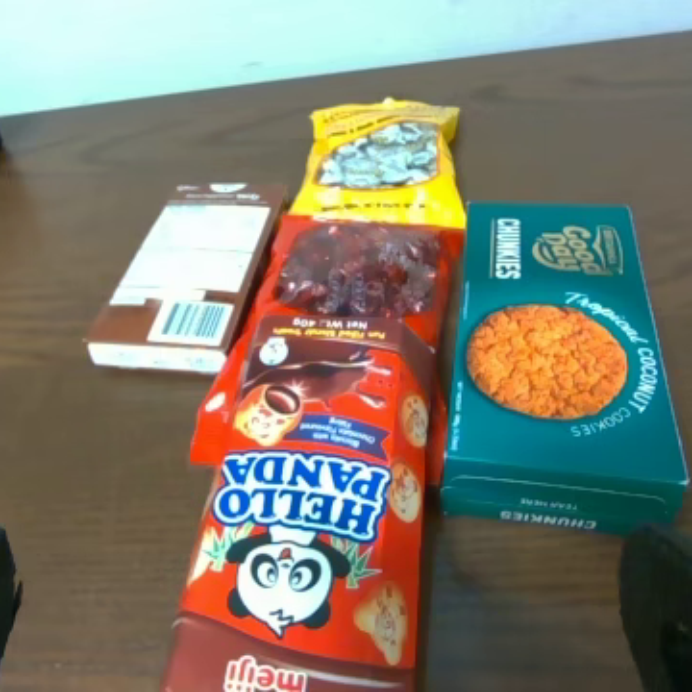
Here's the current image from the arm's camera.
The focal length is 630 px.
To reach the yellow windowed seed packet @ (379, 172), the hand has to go right.
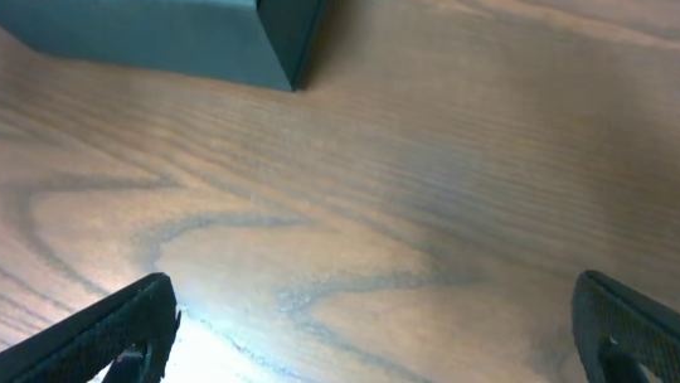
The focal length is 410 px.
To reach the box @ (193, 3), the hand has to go left.
